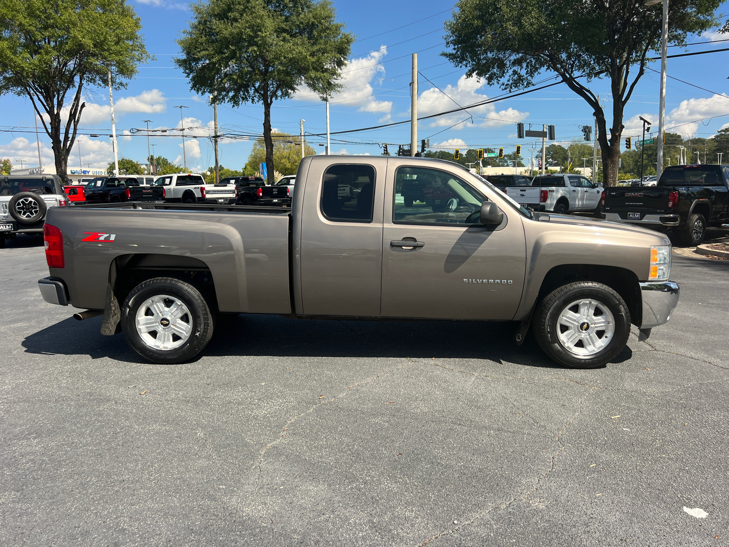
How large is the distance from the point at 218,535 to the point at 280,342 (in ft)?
10.3

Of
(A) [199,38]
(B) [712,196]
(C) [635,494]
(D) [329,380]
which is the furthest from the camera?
(A) [199,38]

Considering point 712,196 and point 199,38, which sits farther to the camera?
point 199,38

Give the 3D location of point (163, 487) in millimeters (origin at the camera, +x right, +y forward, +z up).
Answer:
(-1133, 3014, -1208)

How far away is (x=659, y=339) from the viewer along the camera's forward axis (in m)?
5.86

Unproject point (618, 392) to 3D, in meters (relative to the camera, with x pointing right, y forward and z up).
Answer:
(2.07, 4.36, -0.97)

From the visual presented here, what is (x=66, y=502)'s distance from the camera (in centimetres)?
288

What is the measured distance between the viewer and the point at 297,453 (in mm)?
3379

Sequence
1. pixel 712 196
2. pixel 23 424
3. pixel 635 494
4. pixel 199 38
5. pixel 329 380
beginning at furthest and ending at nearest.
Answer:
1. pixel 199 38
2. pixel 712 196
3. pixel 329 380
4. pixel 23 424
5. pixel 635 494

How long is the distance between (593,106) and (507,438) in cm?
2268

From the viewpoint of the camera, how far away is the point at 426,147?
120 feet

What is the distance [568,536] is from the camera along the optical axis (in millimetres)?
2611

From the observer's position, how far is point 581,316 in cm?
483

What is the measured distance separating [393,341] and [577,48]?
21.1 metres

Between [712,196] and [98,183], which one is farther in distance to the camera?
[98,183]

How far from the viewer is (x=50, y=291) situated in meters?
4.92

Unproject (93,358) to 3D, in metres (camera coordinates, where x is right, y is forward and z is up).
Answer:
(-2.64, 5.21, -0.83)

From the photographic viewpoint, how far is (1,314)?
703 centimetres

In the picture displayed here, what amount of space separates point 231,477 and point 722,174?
15.6m

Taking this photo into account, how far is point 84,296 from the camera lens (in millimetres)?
4930

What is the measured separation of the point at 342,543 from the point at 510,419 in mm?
1751

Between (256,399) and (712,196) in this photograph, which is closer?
(256,399)

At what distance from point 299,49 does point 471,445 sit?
2642 cm
